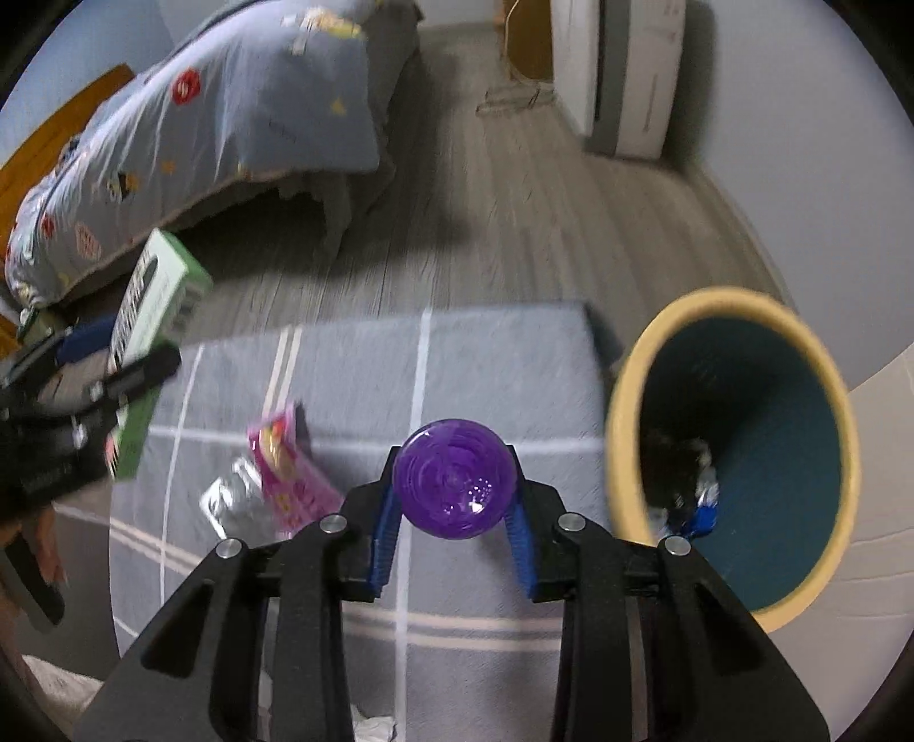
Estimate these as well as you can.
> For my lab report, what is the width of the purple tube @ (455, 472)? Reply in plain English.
roughly 3.4 centimetres
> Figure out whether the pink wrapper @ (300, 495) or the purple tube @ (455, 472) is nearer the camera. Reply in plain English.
The purple tube, I think.
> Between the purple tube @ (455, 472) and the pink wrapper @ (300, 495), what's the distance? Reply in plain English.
16.8 centimetres or so.
